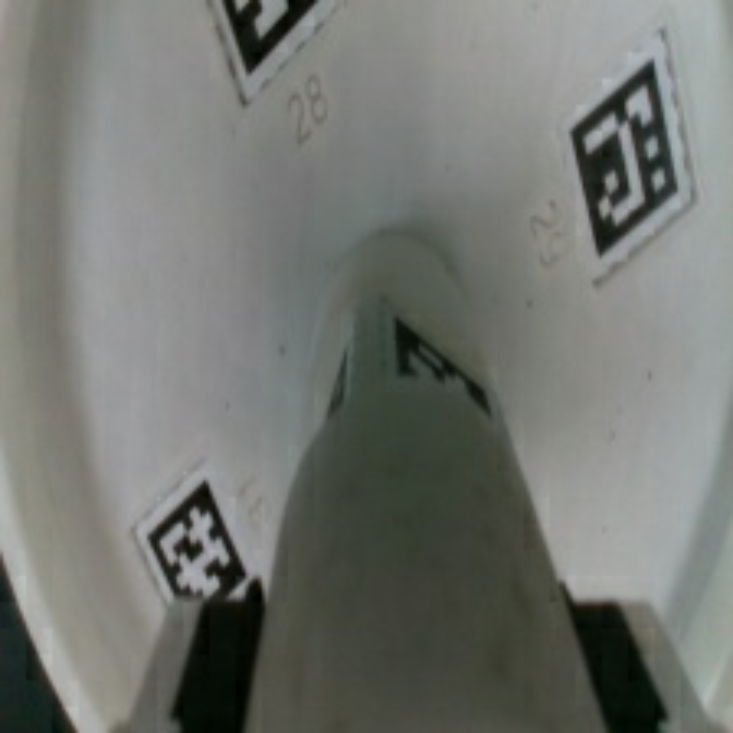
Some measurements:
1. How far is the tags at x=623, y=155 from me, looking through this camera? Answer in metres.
0.121 m
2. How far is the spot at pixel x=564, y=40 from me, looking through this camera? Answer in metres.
0.116 m
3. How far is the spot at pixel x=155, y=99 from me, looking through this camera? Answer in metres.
0.120 m
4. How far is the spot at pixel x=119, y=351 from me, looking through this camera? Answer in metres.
0.133 m
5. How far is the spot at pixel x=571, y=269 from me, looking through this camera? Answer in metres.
0.127 m
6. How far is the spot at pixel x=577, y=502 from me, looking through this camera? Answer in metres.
0.138 m
